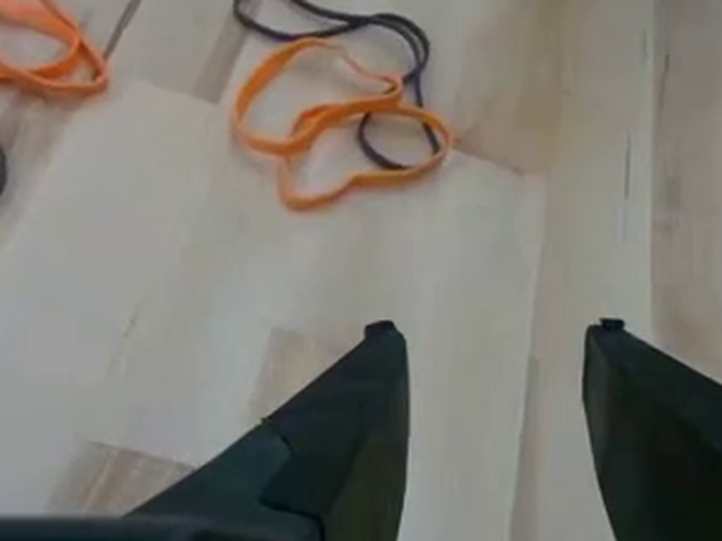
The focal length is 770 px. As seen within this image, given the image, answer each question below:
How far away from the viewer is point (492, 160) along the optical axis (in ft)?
0.996

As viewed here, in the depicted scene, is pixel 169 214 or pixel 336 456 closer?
pixel 336 456

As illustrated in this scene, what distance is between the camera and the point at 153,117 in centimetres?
28.2

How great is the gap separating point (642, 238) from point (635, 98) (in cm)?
7.6

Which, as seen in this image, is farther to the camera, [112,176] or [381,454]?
[112,176]

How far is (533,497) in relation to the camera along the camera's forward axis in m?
0.244

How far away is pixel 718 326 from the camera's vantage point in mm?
287

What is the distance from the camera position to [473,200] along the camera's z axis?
293 millimetres

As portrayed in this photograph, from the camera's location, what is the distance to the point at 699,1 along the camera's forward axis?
1.247 ft

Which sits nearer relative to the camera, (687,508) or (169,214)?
(687,508)

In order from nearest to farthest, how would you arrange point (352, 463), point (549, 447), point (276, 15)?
1. point (352, 463)
2. point (549, 447)
3. point (276, 15)

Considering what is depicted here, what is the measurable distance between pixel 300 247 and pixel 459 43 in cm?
12.7

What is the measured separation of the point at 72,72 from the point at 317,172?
0.095m

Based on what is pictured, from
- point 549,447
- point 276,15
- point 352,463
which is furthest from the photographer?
point 276,15

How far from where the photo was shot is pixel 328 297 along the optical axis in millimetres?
263

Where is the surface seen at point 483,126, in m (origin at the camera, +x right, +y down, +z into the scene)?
(0.050, -0.059, 0.310)

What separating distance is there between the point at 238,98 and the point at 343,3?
7.2 cm

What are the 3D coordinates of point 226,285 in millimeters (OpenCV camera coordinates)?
(-43, 5, 258)

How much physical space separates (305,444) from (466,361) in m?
0.195

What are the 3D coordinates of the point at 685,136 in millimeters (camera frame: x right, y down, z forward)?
(146, -60, 331)

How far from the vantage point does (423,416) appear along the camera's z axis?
0.250 meters

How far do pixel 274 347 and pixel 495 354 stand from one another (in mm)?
75

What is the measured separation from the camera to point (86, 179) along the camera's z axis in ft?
0.873
